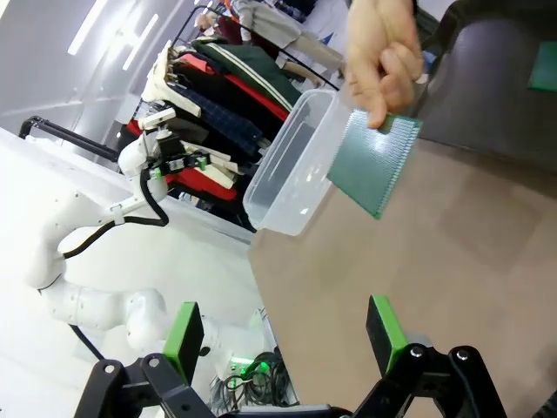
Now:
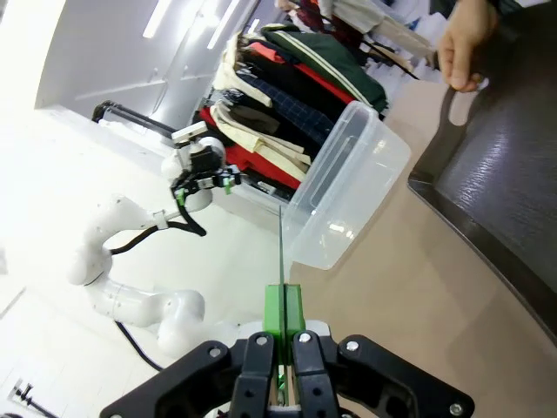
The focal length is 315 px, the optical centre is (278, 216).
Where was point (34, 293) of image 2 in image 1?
out of view
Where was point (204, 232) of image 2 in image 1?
[167, 220]
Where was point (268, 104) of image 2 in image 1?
[197, 113]
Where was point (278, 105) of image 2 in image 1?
[207, 115]
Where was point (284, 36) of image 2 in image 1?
[215, 47]
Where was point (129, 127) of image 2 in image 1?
[56, 143]
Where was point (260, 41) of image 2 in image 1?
[192, 53]
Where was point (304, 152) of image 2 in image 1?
[231, 160]
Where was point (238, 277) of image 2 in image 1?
[174, 289]
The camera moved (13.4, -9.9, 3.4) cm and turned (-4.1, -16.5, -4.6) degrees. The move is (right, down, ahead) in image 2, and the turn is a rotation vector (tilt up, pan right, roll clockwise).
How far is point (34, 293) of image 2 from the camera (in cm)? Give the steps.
Match in image 1: out of view, so can't triangulate
Estimated depth ~ 225.7 cm
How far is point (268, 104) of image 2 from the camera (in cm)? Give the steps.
Match in image 1: (197, 113)
Lens distortion: too large to triangulate
Estimated depth ~ 160.7 cm
